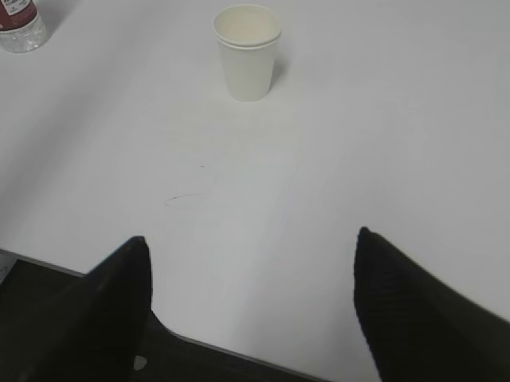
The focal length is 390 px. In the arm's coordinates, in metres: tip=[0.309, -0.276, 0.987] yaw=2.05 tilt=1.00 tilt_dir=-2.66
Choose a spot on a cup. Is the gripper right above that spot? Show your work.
Cup: at (247, 51)
Spot straight below the gripper: (247, 365)
Offset right in the image ≈ 0.000 m
Offset up in the image ≈ 0.287 m
Image right, in the arm's axes = (cos(yaw), sin(yaw)) = (cos(2.05), sin(2.05)) = (-0.461, 0.887)
Image up, in the arm's axes = (-sin(yaw), cos(yaw)) = (-0.887, -0.461)
Move = offset right × image right + offset up × image up = 0.000 × (-0.461, 0.887) + 0.287 × (-0.887, -0.461) = (-0.255, -0.132) m
Goal = tip + move = (0.309, -0.276) + (-0.255, -0.132) = (0.054, -0.408) m
Length of the move = √((-0.255)² + (-0.132)²) = 0.287 m
Lined up (within 0.02 m)? 0.287 ≥ 0.02, so no
